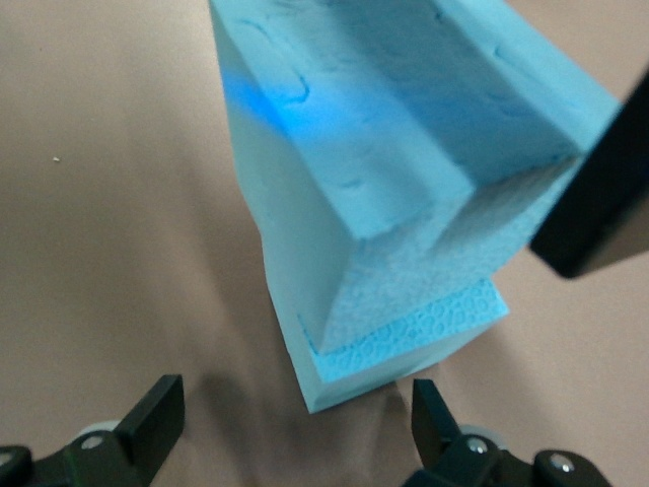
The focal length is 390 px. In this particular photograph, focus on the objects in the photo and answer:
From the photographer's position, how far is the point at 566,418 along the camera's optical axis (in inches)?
6.39

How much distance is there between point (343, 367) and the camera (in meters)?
0.103

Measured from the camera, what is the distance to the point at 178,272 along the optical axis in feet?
0.571

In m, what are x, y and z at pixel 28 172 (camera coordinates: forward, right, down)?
(0.189, -0.145, -0.035)

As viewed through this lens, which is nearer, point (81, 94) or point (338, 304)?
point (338, 304)

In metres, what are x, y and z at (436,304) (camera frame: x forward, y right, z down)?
(0.114, 0.032, 0.017)

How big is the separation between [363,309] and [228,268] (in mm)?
107

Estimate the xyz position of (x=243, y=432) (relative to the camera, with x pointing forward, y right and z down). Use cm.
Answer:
(14.7, -3.1, 7.1)

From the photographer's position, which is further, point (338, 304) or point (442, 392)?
point (442, 392)

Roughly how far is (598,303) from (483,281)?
0.113m

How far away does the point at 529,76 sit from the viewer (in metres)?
0.070

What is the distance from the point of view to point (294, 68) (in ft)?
0.213

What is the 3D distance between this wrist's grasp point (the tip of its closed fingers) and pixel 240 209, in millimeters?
88

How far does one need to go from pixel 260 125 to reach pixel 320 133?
0.018 m

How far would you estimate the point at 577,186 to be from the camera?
0.054 meters

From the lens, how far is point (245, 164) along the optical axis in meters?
0.097

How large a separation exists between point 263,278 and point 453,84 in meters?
0.128

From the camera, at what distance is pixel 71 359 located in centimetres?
15.2

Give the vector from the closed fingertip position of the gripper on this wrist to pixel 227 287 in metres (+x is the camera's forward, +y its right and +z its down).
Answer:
(0.009, -0.033, -0.041)

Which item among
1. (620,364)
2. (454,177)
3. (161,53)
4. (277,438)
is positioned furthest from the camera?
(161,53)

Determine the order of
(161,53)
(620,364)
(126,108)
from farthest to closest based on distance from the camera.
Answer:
(161,53) → (126,108) → (620,364)

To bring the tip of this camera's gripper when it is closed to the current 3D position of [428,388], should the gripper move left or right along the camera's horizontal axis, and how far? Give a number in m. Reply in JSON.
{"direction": "right", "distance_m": 0.046}

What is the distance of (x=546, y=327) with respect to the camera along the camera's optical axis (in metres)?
0.181

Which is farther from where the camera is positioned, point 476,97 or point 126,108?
point 126,108

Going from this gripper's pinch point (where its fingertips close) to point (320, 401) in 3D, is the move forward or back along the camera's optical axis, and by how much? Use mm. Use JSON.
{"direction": "back", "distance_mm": 36}

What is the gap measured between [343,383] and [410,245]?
2.47 inches

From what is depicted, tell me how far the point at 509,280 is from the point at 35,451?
20.6 cm
